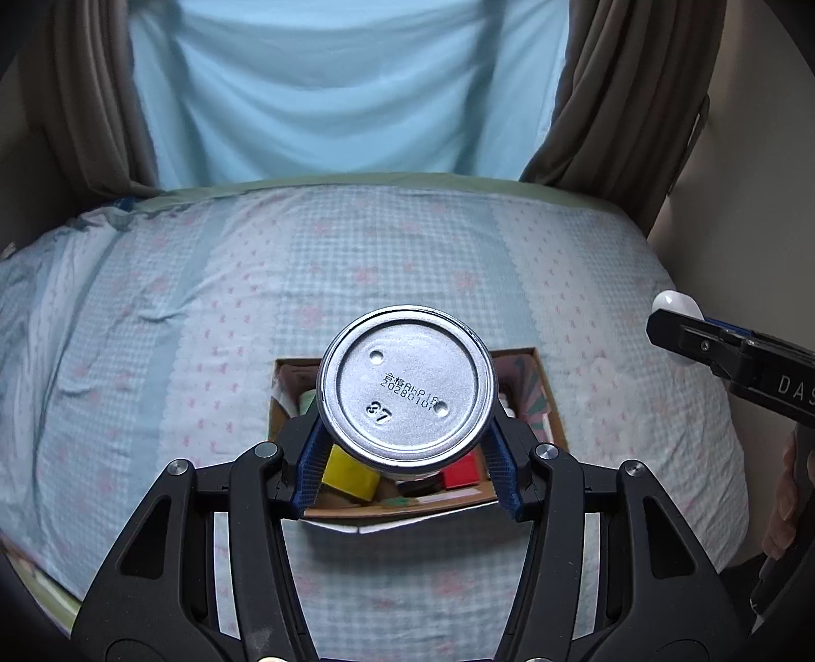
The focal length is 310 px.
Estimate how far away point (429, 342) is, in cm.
10.1
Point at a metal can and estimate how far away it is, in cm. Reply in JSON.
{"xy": [406, 380], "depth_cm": 9.4}
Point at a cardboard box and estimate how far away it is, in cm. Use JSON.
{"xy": [522, 378], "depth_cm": 38.3}
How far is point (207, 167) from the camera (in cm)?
77.2
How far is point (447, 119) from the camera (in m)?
0.761
